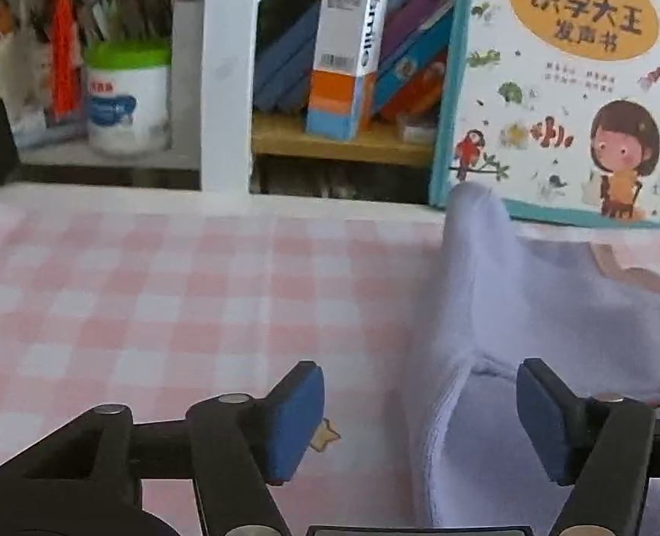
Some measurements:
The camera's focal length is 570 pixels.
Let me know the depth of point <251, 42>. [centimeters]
Depth: 41.1 centimetres.
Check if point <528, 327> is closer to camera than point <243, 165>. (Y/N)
Y
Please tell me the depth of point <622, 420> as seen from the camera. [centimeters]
Approximately 8.4 centimetres.
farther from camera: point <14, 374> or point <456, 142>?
Point <456, 142>.
